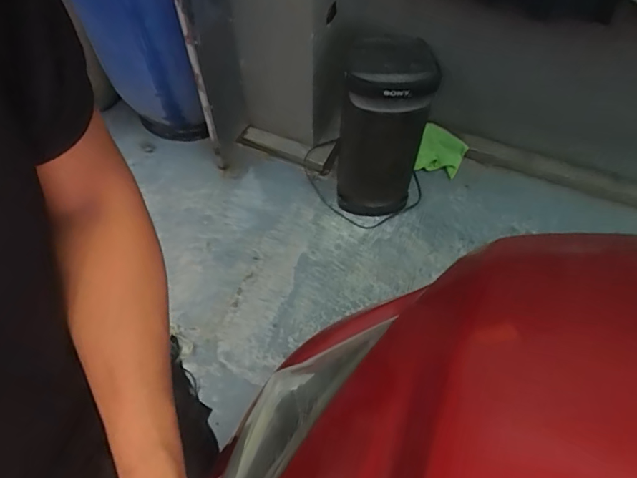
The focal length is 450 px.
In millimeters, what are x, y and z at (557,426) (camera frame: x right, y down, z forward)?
(535, 419, 1000)

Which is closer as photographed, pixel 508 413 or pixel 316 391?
pixel 316 391

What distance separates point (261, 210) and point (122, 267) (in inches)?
58.73

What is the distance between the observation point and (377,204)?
1766 millimetres

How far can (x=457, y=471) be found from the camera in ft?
3.482

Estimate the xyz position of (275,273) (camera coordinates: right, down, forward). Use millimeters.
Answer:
(-155, 126, 1622)

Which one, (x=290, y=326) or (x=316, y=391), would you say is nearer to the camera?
(x=316, y=391)

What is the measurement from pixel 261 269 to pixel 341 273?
29.5 cm

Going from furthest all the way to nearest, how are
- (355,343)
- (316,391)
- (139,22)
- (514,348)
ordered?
1. (139,22)
2. (514,348)
3. (355,343)
4. (316,391)

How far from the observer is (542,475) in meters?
1.066

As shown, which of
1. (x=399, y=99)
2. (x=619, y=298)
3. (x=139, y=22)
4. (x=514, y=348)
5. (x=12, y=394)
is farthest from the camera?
(x=139, y=22)

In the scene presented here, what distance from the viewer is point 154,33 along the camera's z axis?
4.489 feet

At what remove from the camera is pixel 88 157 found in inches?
12.04

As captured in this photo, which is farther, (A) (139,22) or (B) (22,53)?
(A) (139,22)

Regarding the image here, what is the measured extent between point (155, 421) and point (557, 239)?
0.726m

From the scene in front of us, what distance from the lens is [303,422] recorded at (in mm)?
526

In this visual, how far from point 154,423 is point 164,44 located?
4.451 ft

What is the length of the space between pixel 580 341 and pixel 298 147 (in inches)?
51.68

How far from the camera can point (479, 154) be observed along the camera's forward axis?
5.969 feet

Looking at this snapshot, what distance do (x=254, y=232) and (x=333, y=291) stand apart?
409 mm

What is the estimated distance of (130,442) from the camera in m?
0.304

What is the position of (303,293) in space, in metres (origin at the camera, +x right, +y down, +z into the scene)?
(-0.052, 0.194, 1.581)

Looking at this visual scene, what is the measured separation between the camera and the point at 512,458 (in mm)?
1059
